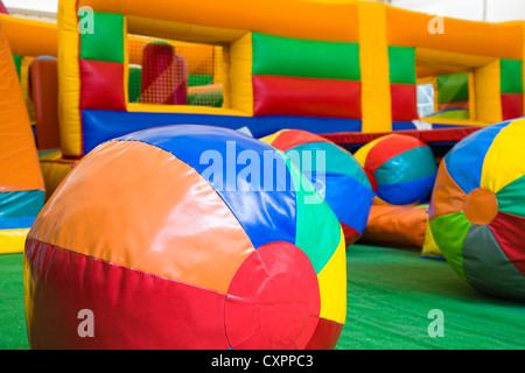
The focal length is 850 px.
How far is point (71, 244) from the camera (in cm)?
192.8
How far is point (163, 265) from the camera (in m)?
1.88
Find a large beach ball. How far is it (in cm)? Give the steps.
Pixel: (186, 248)
Endpoints: (25, 253), (344, 248)
Size in pixels = √((344 − 25)² + (253 − 248)²) = 319 px
Actual size ≈ 73.0 cm
Depth = focal length × actual size / size in pixels = 850 × 73.0 / 319 = 194.5 cm
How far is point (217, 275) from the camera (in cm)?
190.2
